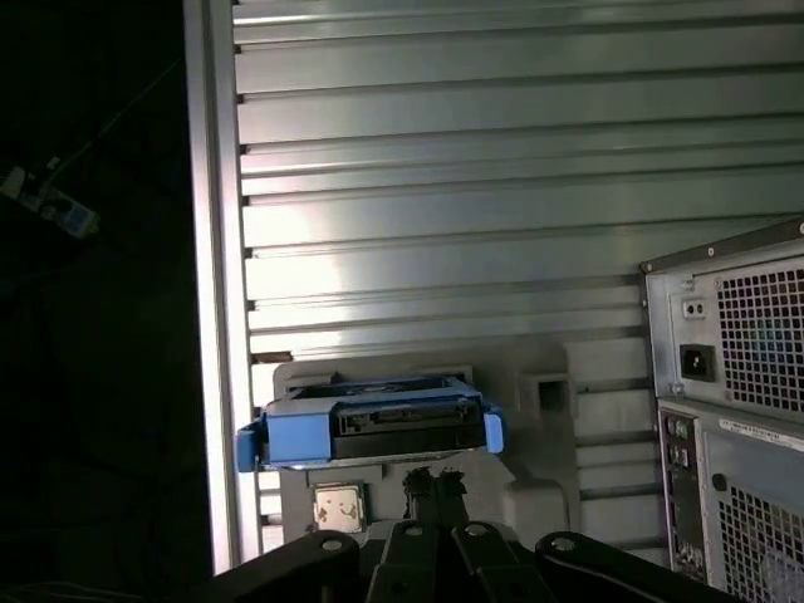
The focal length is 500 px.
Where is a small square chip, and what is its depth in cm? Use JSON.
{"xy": [337, 506], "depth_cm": 34.5}
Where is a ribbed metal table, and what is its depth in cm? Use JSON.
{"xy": [503, 189], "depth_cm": 37.9}
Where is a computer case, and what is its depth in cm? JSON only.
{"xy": [741, 504], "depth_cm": 28.0}
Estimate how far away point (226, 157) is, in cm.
37.4
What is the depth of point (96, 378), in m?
1.159
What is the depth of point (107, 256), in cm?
117.8
